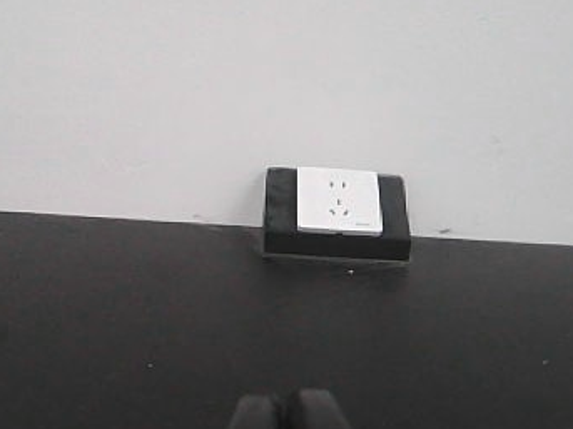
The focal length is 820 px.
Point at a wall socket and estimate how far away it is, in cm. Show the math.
Position in the image: (338, 199)
Edges: (298, 201), (380, 201)
Size in pixels = 380 - 298 = 82 px
Real size ≈ 8.5 cm
Distance from the camera = focal length · real size / size in pixels = 820 · 8.5 / 82 = 85.0 cm
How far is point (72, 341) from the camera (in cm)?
60.2
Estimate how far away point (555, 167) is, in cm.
89.6
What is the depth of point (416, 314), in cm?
69.6
